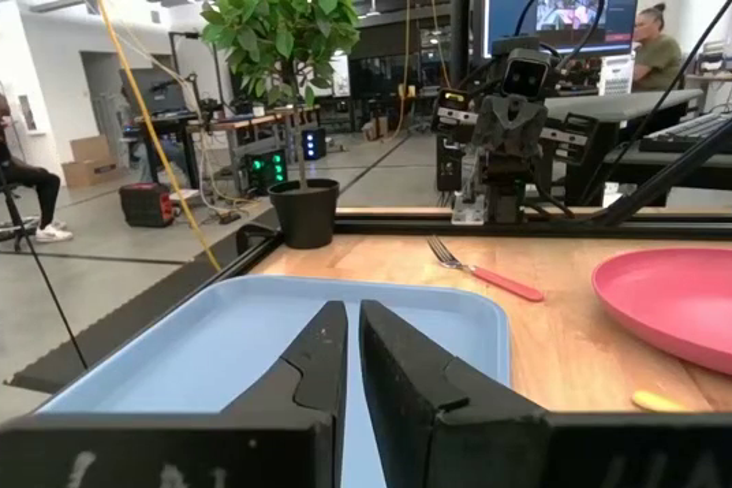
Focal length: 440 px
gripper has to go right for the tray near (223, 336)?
No
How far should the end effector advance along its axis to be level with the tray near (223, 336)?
334 millimetres
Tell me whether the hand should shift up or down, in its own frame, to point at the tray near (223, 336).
Down
